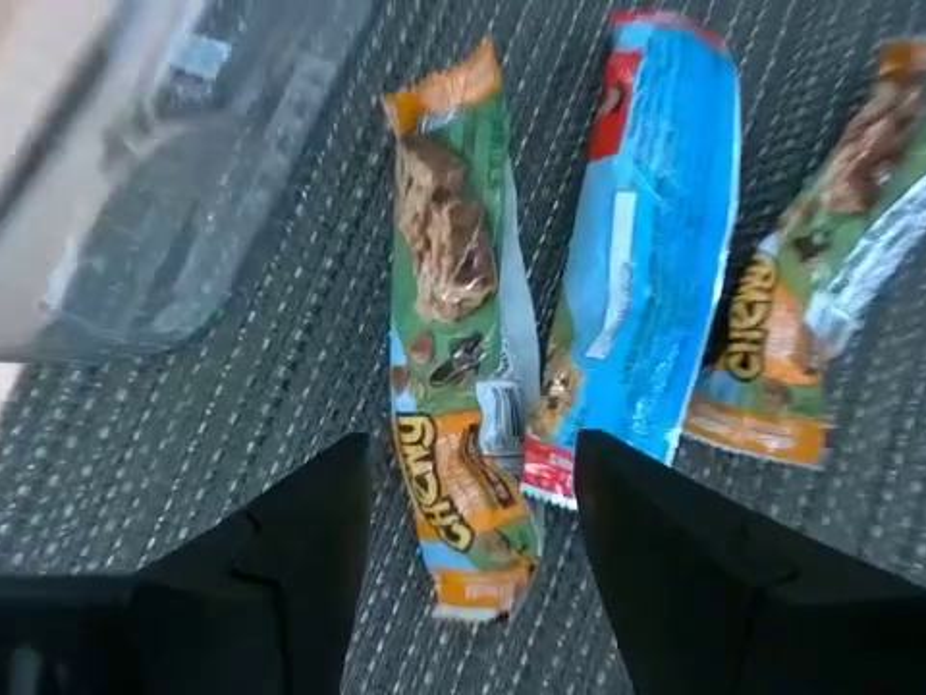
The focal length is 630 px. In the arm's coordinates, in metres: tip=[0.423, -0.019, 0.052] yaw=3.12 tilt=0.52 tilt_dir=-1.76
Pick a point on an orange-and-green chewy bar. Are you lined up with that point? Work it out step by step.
Orange-and-green chewy bar: at (456, 435)
Where the gripper would land: (451, 461)
Offset right in the image ≈ 0.001 m
Offset up in the image ≈ 0.006 m
Image right, in the arm's axes = (cos(yaw), sin(yaw)) = (cos(3.12), sin(3.12)) = (-1.000, 0.022)
Image up, in the arm's axes = (-sin(yaw), cos(yaw)) = (-0.022, -1.000)
Move = offset right * image right + offset up * image up = 0.001 * (-1.000, 0.022) + 0.006 * (-0.022, -1.000) = (-0.001, -0.006) m
Goal = tip + move = (0.423, -0.019) + (-0.001, -0.006) = (0.422, -0.025) m
Distance to move = sqrt((-0.001)^2 + (-0.006)^2) = 0.006 m
Lined up (within 0.02 m)? 0.006 < 0.02, so yes
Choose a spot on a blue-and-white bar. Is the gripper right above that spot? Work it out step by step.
Blue-and-white bar: at (649, 253)
Where the gripper would land: (451, 461)
Offset right in the image ≈ 0.049 m
Offset up in the image ≈ 0.050 m
Image right, in the arm's axes = (cos(yaw), sin(yaw)) = (cos(3.12), sin(3.12)) = (-1.000, 0.022)
Image up, in the arm's axes = (-sin(yaw), cos(yaw)) = (-0.022, -1.000)
Move = offset right * image right + offset up * image up = 0.049 * (-1.000, 0.022) + 0.050 * (-0.022, -1.000) = (-0.050, -0.049) m
Goal = tip + move = (0.423, -0.019) + (-0.050, -0.049) = (0.373, -0.068) m
Distance to move = sqrt((-0.050)^2 + (-0.049)^2) = 0.070 m
Lined up (within 0.02 m)? 0.070 >= 0.02, so no
